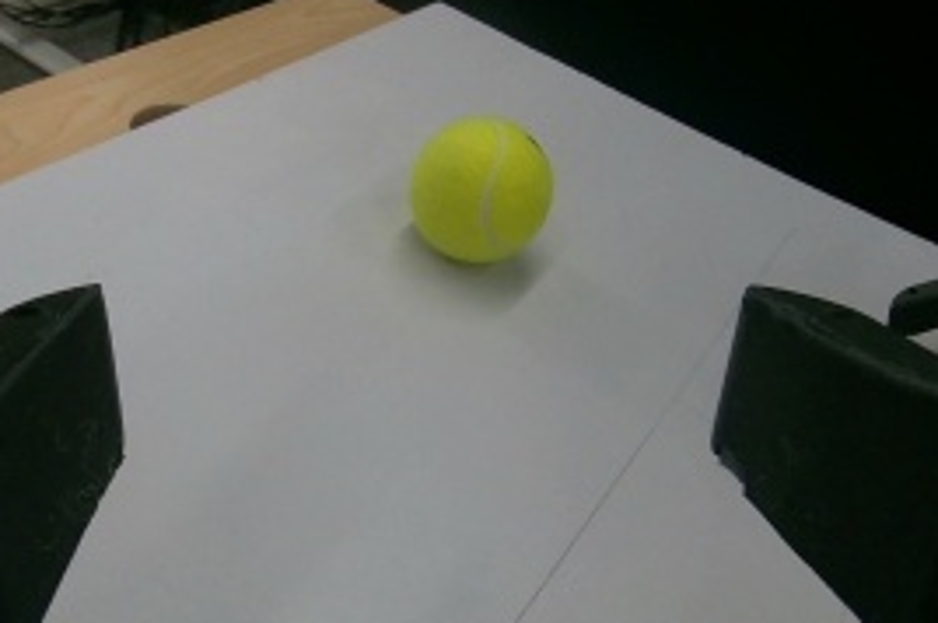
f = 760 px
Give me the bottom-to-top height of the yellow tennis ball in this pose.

~6.4 centimetres

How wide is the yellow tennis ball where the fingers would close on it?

~6.3 centimetres

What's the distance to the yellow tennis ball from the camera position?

~32.8 centimetres

